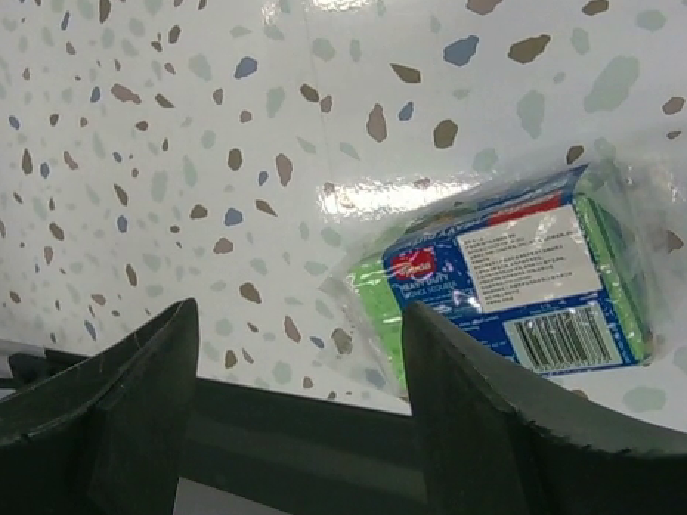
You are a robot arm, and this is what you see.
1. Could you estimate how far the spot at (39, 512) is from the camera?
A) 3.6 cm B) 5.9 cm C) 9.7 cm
B) 5.9 cm
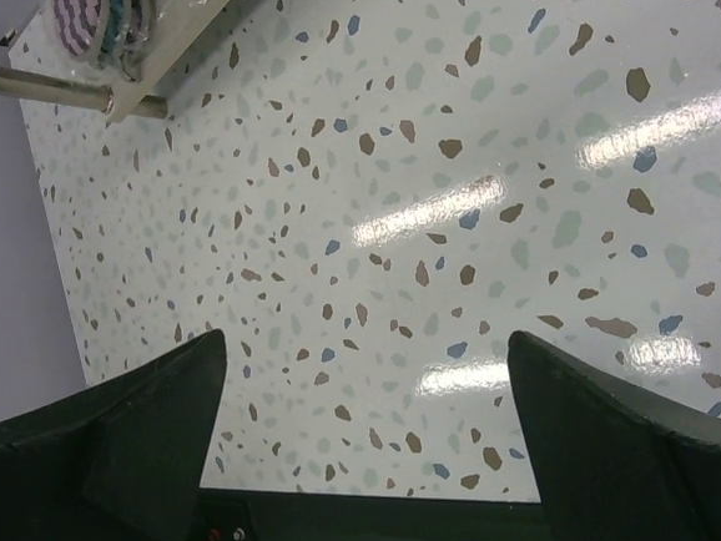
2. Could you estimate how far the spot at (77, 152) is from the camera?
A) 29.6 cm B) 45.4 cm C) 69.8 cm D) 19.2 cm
C) 69.8 cm
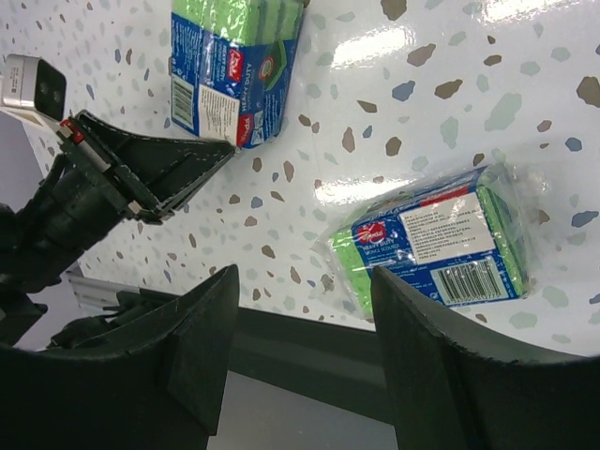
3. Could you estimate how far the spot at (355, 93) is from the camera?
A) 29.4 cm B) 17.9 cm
A) 29.4 cm
